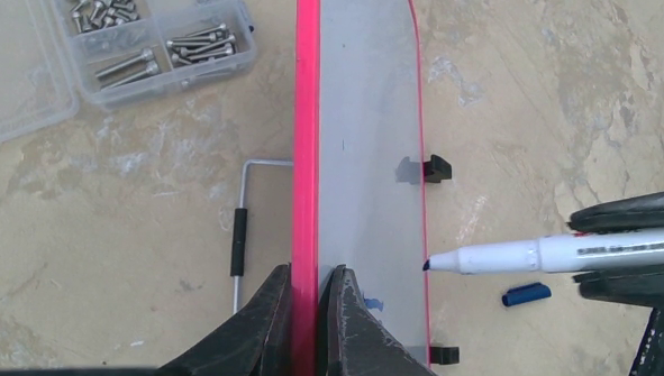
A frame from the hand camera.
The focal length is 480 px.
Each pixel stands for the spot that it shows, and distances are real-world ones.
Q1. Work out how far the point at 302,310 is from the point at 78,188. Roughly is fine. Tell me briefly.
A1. That's roughly 31 cm.

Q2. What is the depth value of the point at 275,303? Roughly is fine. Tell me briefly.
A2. About 11 cm from the camera.

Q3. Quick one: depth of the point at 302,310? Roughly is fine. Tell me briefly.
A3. 12 cm from the camera.

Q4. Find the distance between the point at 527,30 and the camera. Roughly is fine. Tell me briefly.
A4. Somewhere near 47 cm.

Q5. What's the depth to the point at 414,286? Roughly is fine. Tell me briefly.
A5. I'd estimate 31 cm.

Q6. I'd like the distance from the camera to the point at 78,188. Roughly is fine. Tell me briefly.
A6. I'd say 37 cm.

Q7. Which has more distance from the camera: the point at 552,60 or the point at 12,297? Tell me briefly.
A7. The point at 552,60 sits farther back.

